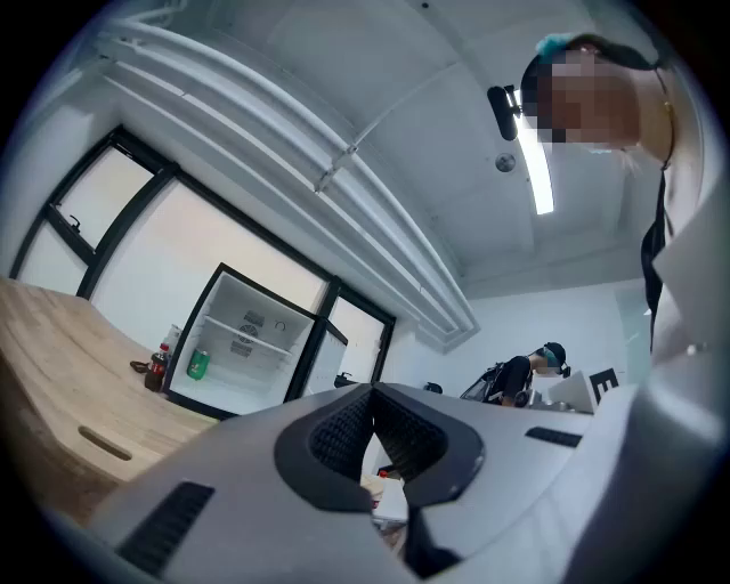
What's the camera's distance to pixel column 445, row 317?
It's roughly 7.0 feet from the lens.
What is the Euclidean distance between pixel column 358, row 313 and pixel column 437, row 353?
Roughly 4.4 feet.
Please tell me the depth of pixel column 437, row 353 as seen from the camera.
Its depth is about 7.4 feet.
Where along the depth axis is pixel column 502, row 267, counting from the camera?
Close to 7.9 feet.
